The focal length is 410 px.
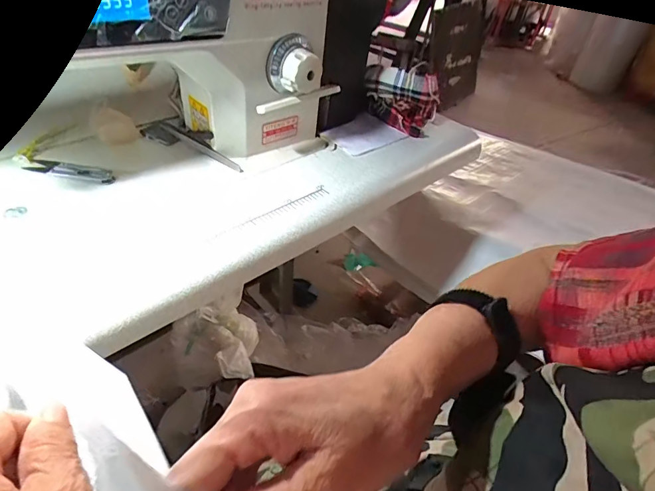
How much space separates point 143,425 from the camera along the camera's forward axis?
24.6cm

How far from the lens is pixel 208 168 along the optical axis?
0.471m

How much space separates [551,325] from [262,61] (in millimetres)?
372

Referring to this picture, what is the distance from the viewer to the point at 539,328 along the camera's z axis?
0.279 meters

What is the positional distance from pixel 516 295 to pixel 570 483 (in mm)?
128

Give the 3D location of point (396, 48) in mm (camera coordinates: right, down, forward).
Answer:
(213, -612, 1279)

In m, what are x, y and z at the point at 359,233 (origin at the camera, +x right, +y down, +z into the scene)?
(0.056, -0.021, 0.712)

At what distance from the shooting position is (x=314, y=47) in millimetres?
466

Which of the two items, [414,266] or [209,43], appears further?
[414,266]

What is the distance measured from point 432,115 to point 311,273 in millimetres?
778

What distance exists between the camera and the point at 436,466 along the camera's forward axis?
0.312 meters

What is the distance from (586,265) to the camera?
273mm

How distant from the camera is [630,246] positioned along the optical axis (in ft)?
0.836

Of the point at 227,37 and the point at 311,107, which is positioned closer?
the point at 227,37

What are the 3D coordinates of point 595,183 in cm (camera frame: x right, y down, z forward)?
(50.3, -11.7, 77.6)

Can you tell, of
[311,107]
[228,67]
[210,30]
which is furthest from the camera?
[311,107]

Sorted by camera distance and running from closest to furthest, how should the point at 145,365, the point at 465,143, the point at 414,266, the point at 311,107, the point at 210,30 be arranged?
the point at 210,30, the point at 311,107, the point at 465,143, the point at 414,266, the point at 145,365

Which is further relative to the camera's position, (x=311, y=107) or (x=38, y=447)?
(x=311, y=107)

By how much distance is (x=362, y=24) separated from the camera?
0.497 m

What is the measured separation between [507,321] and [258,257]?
0.760 ft

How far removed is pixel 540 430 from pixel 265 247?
27.6 cm

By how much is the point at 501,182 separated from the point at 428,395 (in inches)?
26.99

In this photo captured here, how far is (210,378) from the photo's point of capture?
21.60 inches
